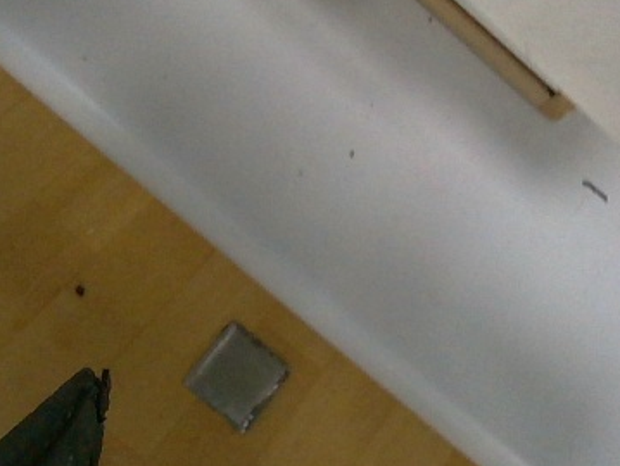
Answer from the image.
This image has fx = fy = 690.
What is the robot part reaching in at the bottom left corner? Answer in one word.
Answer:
Gripper
Which one's further back, the point at (594, 35) or the metal plate at (235, 377)?
Answer:
Comparing the metal plate at (235, 377) and the point at (594, 35), the more distant object is the metal plate at (235, 377).
Estimate the true distance between the metal plate at (235, 377) and the point at (594, 35).
Answer:
A string stretched from the metal plate at (235, 377) to the point at (594, 35) would measure 94.6 centimeters.
Estimate how far the point at (453, 201) lies from the point at (215, 359) in the physical scene.
Answer:
A string stretched from the point at (215, 359) to the point at (453, 201) would measure 79.9 centimeters.
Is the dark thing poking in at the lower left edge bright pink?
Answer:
No, it is dark, almost black.
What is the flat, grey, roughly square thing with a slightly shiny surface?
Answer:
A small metal-looking piece
Not the pixel distance, the real one: how far is the point at (586, 282) from the point at (322, 221)?
Answer:
The vector from the point at (586, 282) to the point at (322, 221) has a length of 13.4 centimeters.
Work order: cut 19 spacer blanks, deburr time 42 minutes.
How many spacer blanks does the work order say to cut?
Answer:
The work order says to cut 19 spacer blanks.
